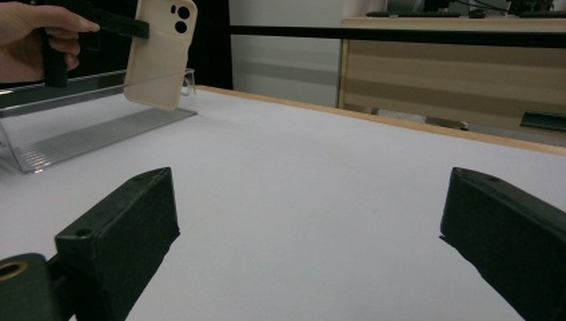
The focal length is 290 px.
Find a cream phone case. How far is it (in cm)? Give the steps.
Location: (158, 52)
Endpoints: (132, 47), (186, 56)
Size in the image = √((186 − 132)² + (56 − 47)²) = 55 px
Actual size ≈ 7.6 cm
Distance from the camera = focal length × actual size / size in the image = 290 × 7.6 / 55 = 40.1 cm
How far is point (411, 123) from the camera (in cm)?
49.9
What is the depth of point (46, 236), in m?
0.227
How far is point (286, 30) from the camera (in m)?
1.260
